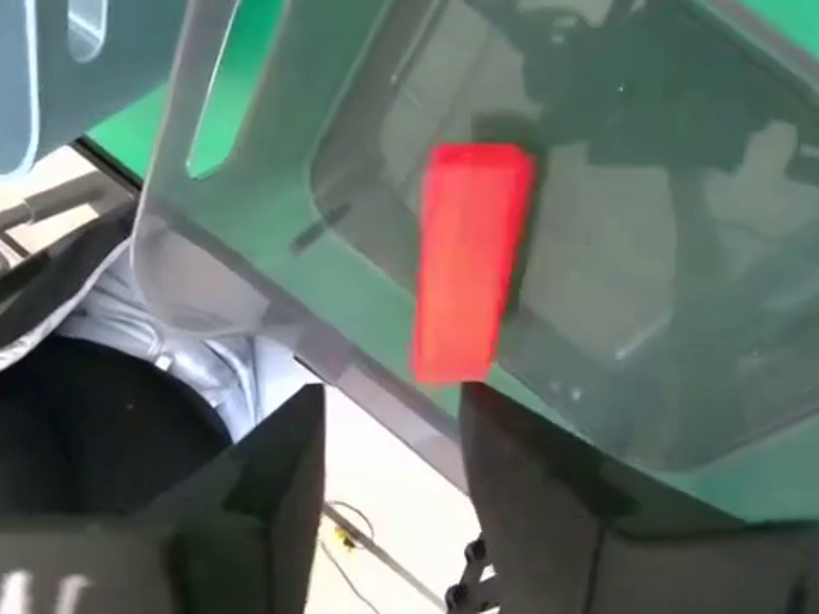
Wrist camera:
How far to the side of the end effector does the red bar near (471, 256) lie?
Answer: right: 4 centimeters
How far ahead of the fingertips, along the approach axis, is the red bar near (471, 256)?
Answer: 9 centimeters
